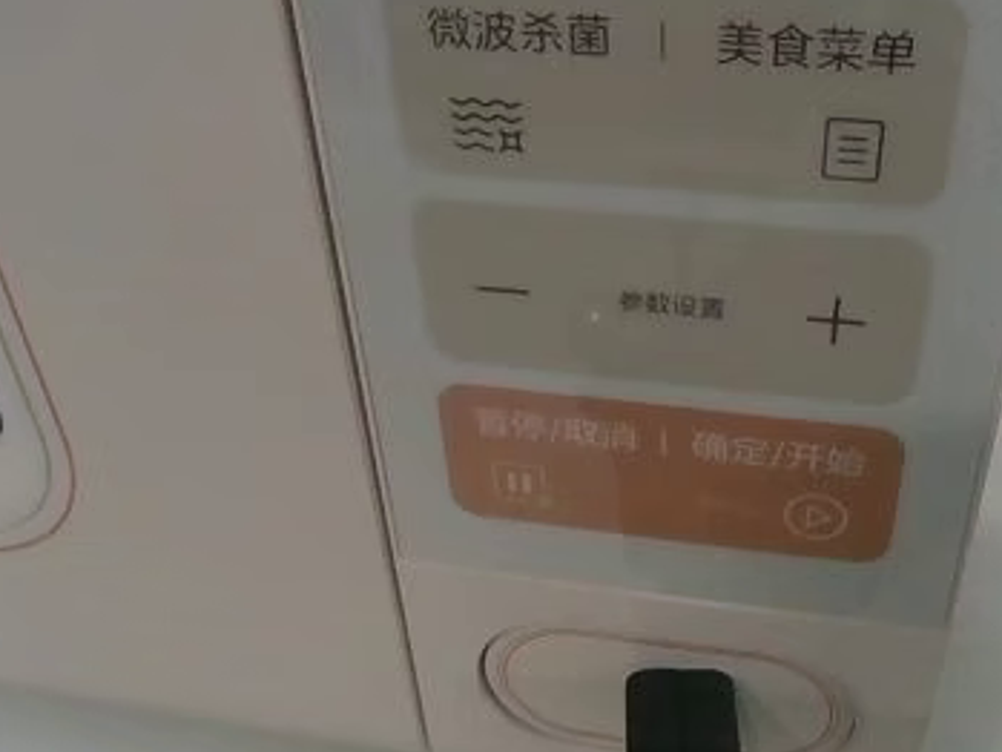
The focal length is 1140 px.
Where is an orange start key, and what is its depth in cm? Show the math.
Location: (670, 469)
Opposite edges: (446, 450), (897, 498)
Span in pixels = √((897 − 446)² + (498 − 450)²) = 454 px
Real span ≈ 5.9 cm
Depth = focal length × real span / span in pixels = 1140 × 5.9 / 454 = 14.8 cm
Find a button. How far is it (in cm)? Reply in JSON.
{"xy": [567, 684], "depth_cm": 17.4}
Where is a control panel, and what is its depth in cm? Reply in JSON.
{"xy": [670, 130], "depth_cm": 11.9}
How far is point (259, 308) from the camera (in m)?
0.143
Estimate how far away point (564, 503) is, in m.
0.152
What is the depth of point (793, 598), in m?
0.154
